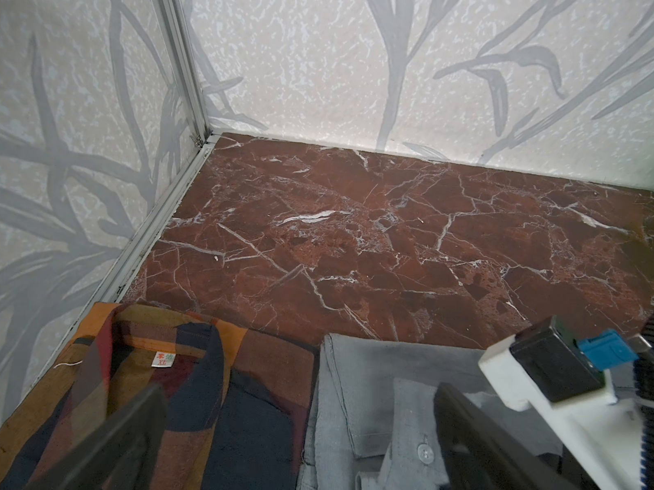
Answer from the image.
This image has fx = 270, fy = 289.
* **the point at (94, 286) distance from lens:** 380 mm.
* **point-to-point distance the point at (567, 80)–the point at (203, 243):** 623 mm.
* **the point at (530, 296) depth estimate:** 401 mm.
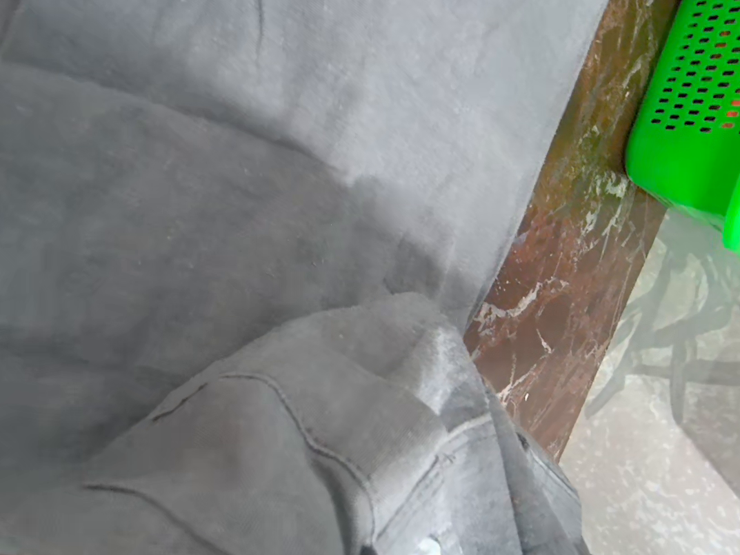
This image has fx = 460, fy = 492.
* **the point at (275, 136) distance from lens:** 156 mm.
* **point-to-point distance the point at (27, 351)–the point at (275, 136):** 97 mm.
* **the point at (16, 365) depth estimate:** 127 mm.
